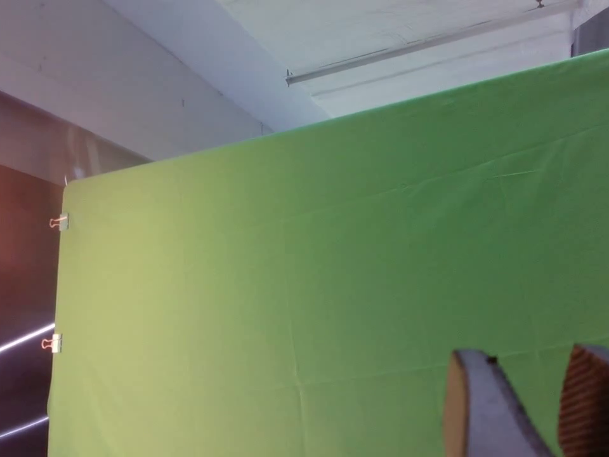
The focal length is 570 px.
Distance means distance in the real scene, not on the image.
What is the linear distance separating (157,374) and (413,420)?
0.42 metres

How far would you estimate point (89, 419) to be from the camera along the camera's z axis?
3.133ft

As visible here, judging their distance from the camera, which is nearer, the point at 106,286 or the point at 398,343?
the point at 398,343

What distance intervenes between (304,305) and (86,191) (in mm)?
487

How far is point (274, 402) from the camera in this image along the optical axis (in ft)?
2.78

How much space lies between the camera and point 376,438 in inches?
30.71

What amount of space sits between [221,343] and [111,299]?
0.753ft

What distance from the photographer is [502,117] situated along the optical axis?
0.82 m

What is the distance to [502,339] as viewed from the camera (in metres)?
0.75

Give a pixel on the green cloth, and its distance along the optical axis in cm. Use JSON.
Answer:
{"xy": [344, 272], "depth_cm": 86.1}

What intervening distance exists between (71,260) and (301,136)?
0.47 metres

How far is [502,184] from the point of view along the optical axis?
0.80m

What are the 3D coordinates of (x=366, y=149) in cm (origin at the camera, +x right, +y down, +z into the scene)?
(9.6, -12.3, 89.4)

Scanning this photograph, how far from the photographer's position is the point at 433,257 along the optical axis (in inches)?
32.00

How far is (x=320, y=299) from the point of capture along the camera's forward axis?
86.5 centimetres

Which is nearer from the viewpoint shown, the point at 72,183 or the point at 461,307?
the point at 461,307

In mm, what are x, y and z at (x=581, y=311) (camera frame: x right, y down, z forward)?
(351, 105, 724)

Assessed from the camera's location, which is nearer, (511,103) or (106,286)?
(511,103)
